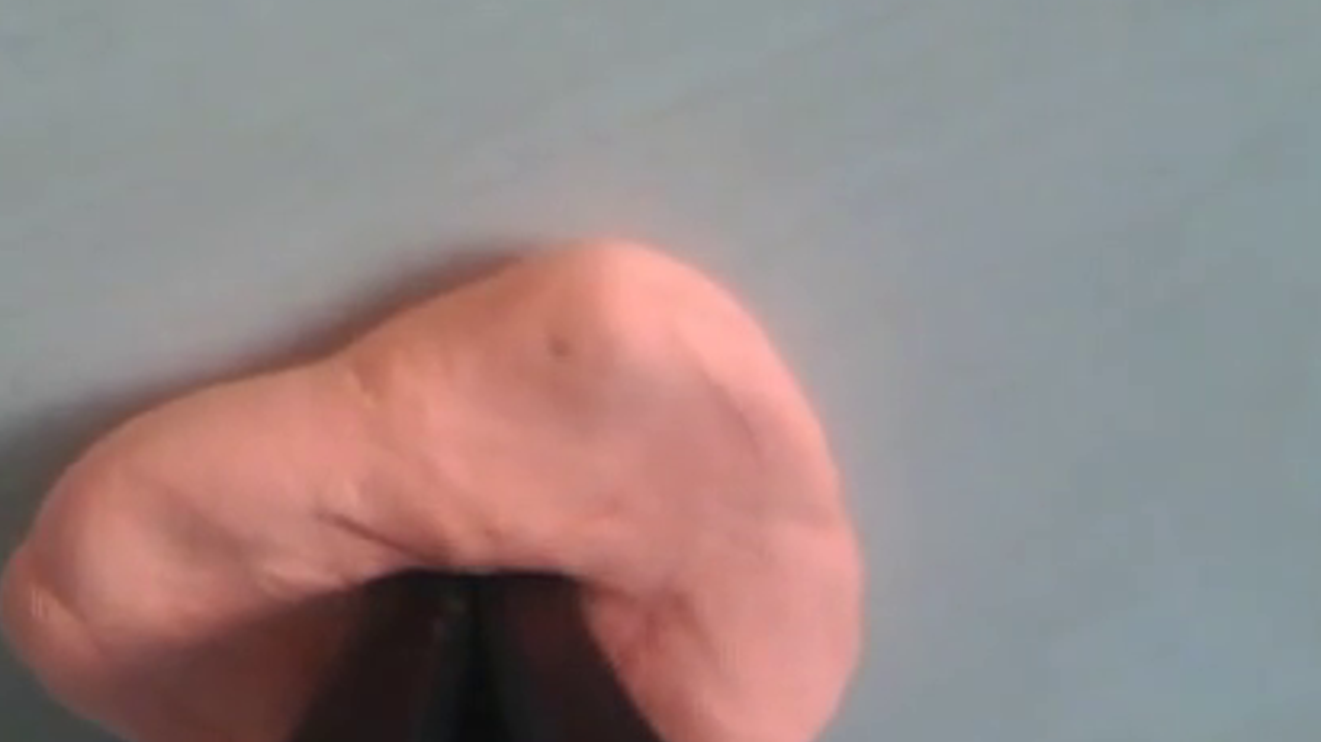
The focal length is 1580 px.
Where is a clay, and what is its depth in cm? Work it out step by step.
Position in the image: (583, 412)
Edge pixels: (41, 515), (850, 525)
Apparent span = √((850 − 41)² + (525 − 515)²) = 809 px
Real span ≈ 6.0 cm
Depth = focal length × real span ÷ apparent span = 1580 × 6.0 ÷ 809 = 11.7 cm
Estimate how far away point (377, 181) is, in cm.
11.3
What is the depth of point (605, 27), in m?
0.109
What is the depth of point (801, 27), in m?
0.110
